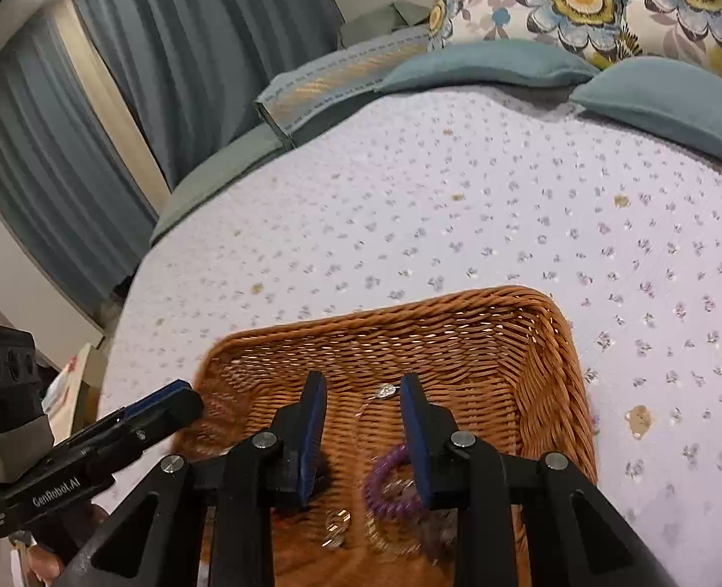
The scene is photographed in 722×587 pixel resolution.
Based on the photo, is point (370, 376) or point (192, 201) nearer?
point (370, 376)

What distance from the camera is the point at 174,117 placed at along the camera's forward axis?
1521 millimetres

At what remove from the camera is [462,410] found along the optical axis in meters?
0.19

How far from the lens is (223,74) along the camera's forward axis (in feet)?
5.05

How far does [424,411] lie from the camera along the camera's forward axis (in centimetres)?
9.4

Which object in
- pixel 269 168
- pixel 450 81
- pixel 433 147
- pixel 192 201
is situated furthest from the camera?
pixel 192 201

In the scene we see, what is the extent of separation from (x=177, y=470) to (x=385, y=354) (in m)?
0.17

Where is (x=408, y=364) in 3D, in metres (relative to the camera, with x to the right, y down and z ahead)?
(0.033, 0.050, 0.214)

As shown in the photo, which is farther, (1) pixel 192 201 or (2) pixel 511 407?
(1) pixel 192 201

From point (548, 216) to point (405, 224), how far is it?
17.1 cm

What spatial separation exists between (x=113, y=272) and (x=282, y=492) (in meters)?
2.52

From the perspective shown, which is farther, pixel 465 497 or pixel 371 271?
pixel 371 271

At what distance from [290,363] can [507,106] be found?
0.58 metres

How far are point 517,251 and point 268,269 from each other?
322mm

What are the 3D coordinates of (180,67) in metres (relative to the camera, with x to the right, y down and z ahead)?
(-1.165, -1.471, 1.370)

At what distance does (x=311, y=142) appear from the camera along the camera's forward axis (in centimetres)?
84.3

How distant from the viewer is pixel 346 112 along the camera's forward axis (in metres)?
0.89

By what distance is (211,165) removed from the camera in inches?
59.49

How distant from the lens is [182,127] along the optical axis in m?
1.60

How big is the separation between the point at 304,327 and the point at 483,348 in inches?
5.13

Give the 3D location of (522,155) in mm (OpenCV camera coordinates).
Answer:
(235, -202, 381)

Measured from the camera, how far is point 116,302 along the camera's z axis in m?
1.98

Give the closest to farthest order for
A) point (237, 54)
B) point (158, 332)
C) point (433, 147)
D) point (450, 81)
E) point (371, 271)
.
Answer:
1. point (371, 271)
2. point (158, 332)
3. point (433, 147)
4. point (450, 81)
5. point (237, 54)
